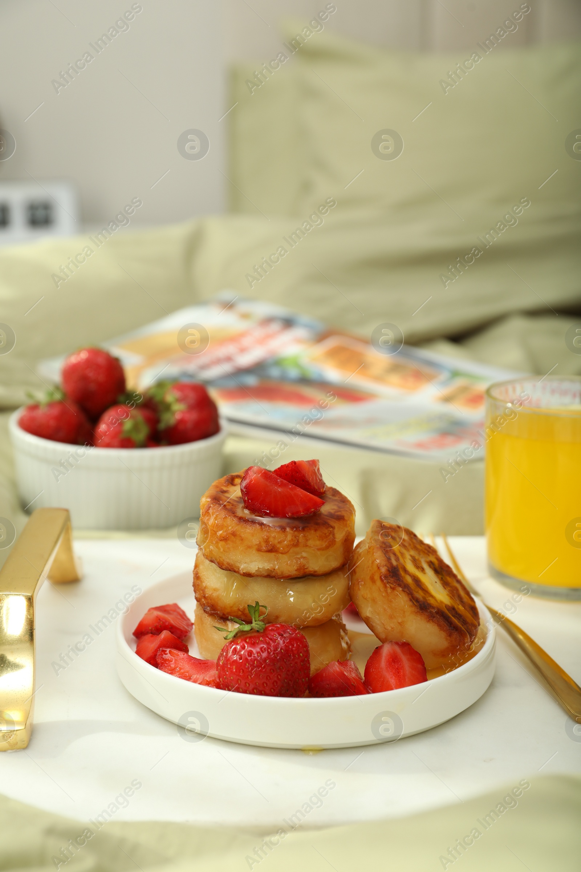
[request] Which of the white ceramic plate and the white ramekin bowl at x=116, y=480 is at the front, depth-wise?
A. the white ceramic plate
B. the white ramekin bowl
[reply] A. the white ceramic plate
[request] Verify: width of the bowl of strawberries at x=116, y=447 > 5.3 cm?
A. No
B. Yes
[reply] B. Yes
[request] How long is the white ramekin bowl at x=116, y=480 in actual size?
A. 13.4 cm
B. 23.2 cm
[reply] A. 13.4 cm
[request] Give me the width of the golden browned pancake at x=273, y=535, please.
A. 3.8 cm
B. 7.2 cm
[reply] B. 7.2 cm
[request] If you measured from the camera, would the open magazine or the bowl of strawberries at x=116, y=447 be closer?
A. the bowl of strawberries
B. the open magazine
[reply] A. the bowl of strawberries
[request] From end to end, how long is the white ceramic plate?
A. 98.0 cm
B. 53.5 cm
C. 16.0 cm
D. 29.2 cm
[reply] C. 16.0 cm
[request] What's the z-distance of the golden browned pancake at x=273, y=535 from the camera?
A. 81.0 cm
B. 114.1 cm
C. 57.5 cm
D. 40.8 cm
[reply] C. 57.5 cm
